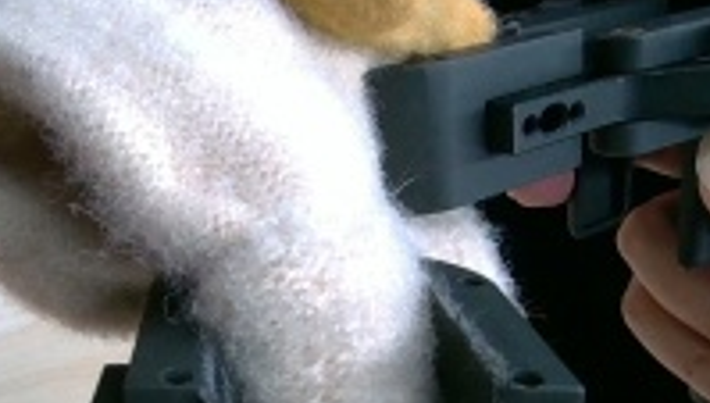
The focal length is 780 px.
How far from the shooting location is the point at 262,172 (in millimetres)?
85

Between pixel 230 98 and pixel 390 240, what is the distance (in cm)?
2.8

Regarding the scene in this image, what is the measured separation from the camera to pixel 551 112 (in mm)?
132

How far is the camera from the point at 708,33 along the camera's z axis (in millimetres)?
139

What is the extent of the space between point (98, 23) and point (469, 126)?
59 mm

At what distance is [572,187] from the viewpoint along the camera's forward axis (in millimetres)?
176

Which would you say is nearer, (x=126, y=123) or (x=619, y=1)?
(x=126, y=123)

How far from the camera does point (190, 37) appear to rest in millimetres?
100

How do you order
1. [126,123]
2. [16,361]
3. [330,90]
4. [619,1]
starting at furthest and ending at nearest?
[16,361] > [619,1] > [330,90] > [126,123]

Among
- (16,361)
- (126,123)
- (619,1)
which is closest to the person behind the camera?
(126,123)

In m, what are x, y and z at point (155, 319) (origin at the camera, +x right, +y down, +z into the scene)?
(-0.022, 0.013, 0.084)

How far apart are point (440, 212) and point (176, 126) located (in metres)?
0.055

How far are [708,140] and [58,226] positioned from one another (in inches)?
4.47

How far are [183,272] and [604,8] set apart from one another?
114 mm

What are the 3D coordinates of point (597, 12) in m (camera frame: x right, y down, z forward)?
(0.046, -0.036, 0.162)

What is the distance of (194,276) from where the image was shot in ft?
0.278

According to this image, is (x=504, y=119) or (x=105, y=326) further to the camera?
(x=504, y=119)

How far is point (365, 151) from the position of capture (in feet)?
0.355

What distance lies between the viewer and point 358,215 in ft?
0.289

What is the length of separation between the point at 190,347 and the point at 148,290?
0.015 meters

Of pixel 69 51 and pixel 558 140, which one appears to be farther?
pixel 558 140

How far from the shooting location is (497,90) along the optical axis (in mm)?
128

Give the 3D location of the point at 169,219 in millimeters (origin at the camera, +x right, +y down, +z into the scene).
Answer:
(-20, 2, 82)
